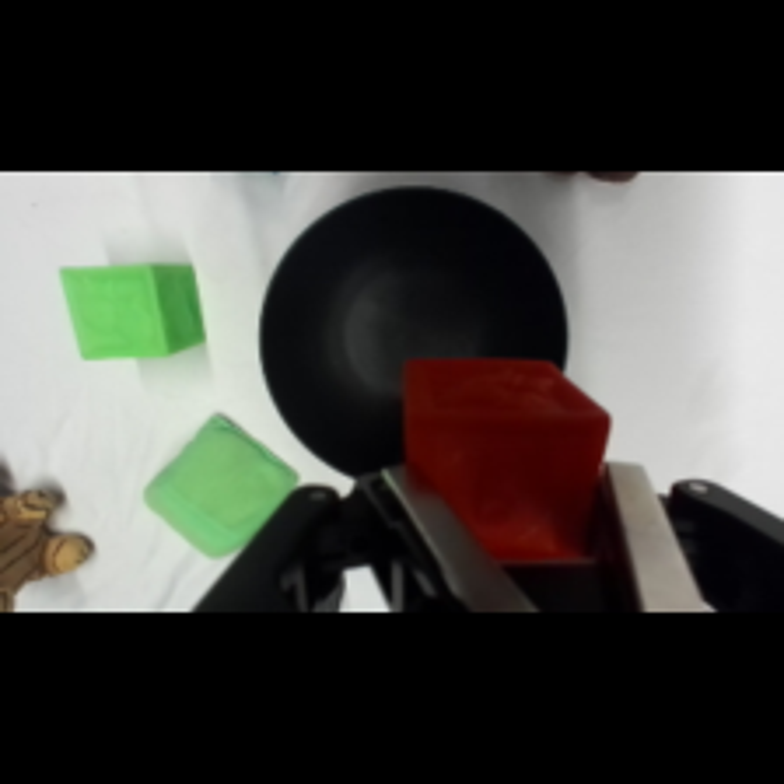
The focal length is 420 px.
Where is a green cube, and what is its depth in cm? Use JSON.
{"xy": [145, 313], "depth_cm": 25.7}
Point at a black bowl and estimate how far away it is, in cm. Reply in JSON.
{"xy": [390, 278], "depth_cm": 28.8}
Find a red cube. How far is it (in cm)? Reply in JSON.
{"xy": [516, 449], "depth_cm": 10.8}
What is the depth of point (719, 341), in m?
0.289
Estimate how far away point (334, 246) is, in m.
0.255
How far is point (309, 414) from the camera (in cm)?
27.1
